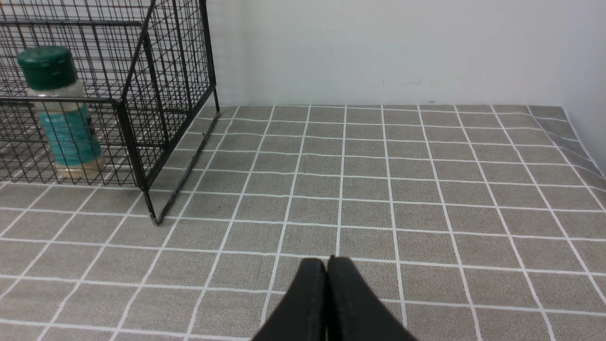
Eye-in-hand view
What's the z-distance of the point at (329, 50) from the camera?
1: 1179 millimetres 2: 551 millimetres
2

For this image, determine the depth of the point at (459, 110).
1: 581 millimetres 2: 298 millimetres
1

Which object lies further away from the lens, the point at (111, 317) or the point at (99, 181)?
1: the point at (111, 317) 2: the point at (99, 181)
2

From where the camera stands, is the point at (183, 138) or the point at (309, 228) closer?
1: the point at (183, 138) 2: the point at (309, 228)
2

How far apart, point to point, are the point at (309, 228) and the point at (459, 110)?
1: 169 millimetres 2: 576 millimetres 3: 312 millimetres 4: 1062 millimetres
3

